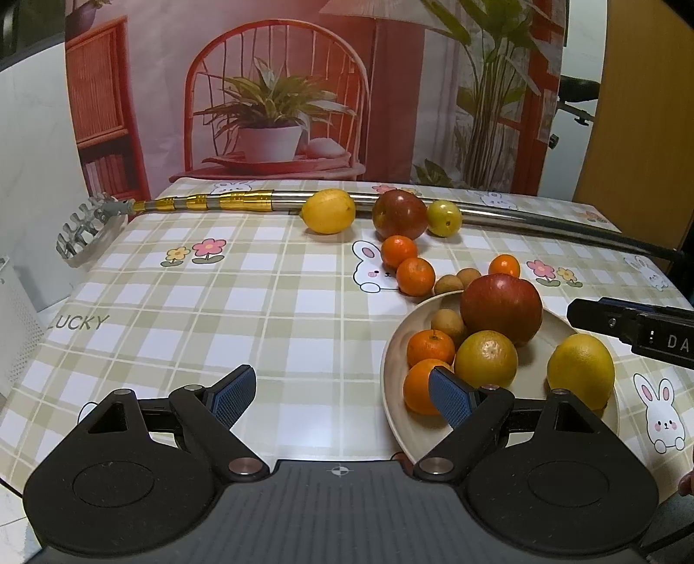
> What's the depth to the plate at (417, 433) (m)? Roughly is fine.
0.19
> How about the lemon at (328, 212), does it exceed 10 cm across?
No.
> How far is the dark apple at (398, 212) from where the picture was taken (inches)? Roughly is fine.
14
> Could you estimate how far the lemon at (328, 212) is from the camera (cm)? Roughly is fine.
36
